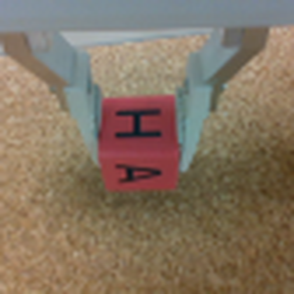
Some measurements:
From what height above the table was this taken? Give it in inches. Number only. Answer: 7.1
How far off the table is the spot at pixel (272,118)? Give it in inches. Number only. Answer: 0.0
